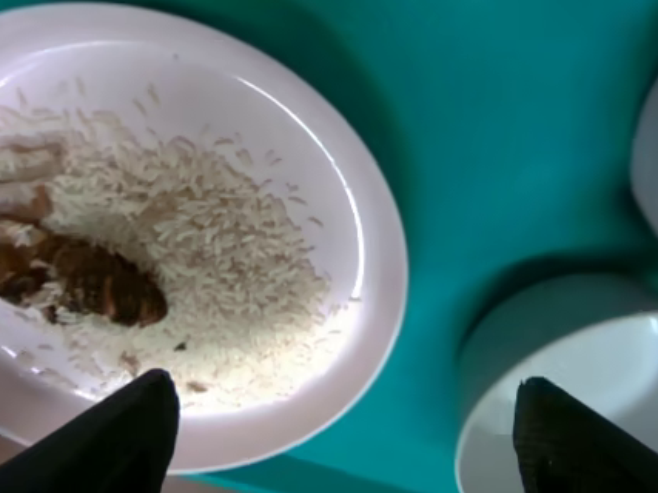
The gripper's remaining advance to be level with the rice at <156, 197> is 8.3 centimeters.
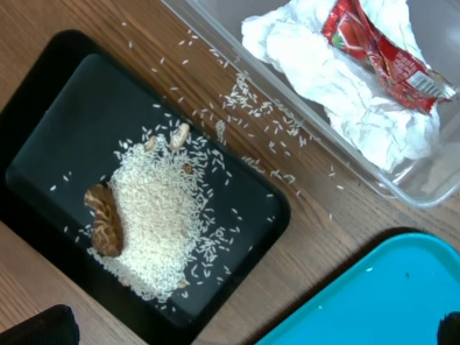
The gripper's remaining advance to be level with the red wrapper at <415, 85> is 23.9 centimeters.
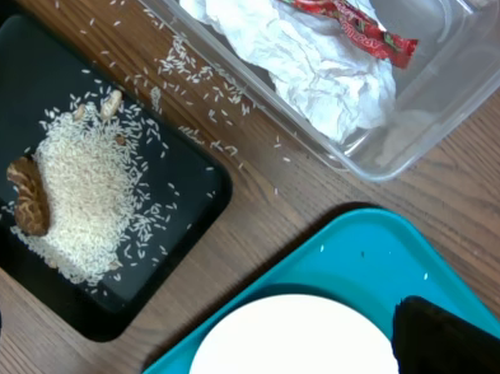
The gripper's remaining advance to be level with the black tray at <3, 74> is 30.3 centimeters.
